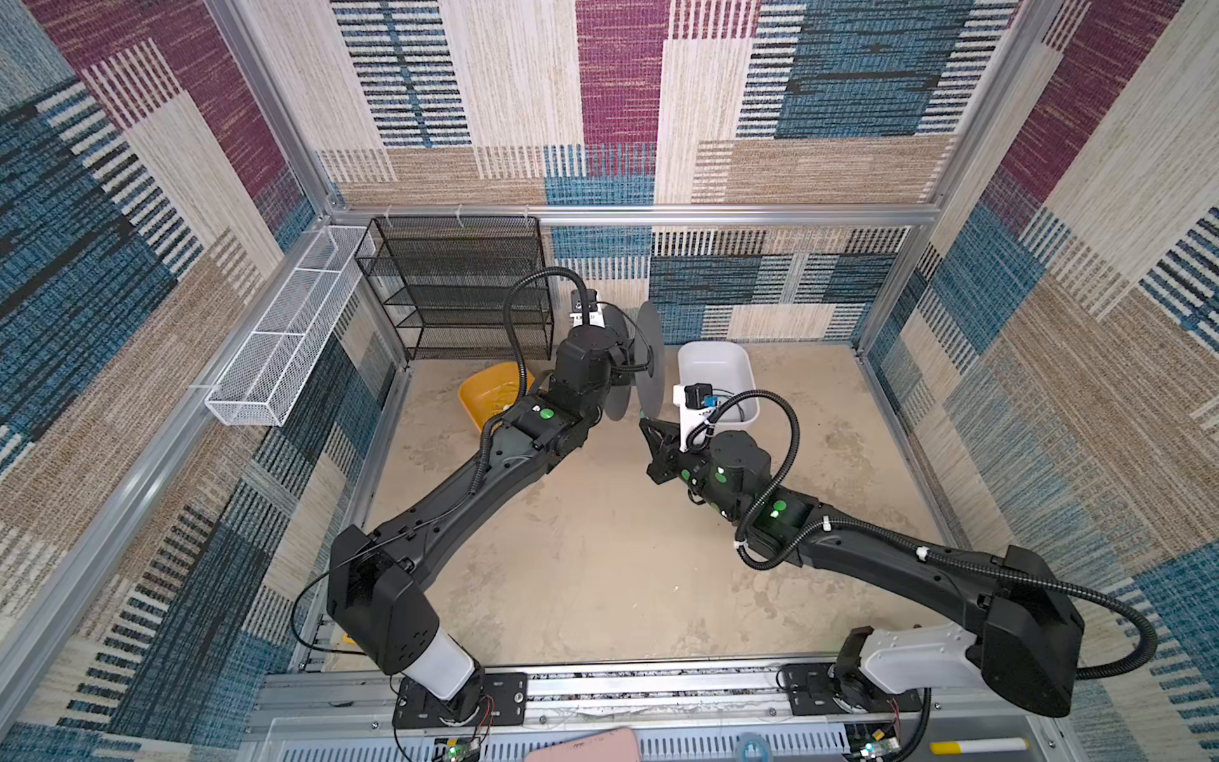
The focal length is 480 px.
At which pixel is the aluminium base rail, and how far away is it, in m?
(672, 712), 0.732 m
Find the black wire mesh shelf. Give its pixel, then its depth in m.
(450, 288), 1.124 m
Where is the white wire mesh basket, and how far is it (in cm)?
(265, 381), 71.7 cm
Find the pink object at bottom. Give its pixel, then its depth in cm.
(615, 744), 68.8 cm
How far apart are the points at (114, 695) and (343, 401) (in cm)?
57.0
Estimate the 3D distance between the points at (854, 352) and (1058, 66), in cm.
65.4
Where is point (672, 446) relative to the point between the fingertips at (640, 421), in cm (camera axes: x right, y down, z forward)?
3.7, 2.9, -9.7
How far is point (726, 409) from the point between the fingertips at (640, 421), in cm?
15.5
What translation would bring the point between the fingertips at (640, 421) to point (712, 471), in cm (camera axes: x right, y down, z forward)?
7.8, 5.3, -15.9
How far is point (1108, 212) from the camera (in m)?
0.648
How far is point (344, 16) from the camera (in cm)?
72.4
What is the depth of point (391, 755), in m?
0.699
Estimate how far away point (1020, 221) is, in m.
0.789
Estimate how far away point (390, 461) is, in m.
1.033
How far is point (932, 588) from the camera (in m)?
0.467
